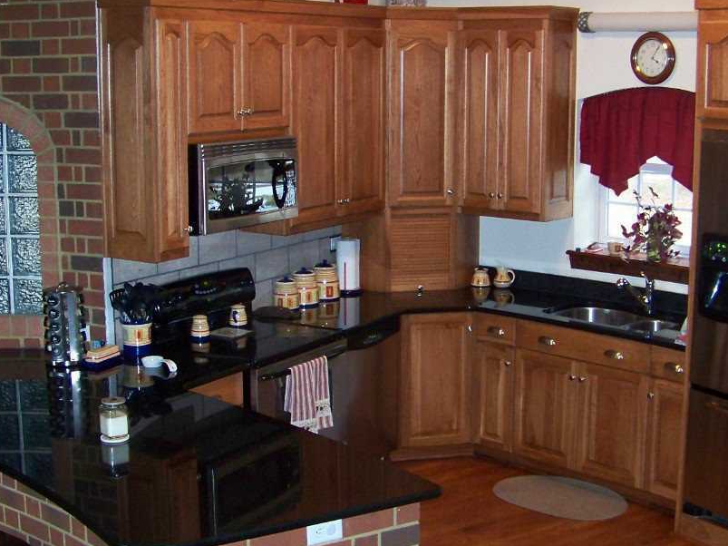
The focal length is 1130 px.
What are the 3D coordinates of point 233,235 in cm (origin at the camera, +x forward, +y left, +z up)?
(580, 67, 19)

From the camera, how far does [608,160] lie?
19.9ft

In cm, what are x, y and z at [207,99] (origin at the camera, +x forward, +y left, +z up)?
(500, 69, 77)

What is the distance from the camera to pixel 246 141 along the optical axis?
524 centimetres

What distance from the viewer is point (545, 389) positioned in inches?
233

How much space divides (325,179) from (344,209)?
244 mm

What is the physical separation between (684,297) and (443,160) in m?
1.49

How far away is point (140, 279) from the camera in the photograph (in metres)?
5.26

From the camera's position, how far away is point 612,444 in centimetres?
567

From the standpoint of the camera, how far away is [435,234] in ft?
21.1

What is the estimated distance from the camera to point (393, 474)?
11.6 ft

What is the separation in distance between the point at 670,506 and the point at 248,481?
2759mm

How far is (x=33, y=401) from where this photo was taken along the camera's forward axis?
4.44 meters

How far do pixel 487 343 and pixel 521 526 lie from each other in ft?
3.66

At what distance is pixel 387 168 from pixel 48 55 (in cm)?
199

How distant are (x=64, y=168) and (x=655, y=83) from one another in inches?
119

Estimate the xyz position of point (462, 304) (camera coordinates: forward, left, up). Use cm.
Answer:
(615, -54, -17)

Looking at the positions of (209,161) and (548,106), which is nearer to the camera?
(209,161)

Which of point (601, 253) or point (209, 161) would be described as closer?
point (209, 161)

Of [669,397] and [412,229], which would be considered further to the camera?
[412,229]

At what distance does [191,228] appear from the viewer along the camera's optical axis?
5027 mm
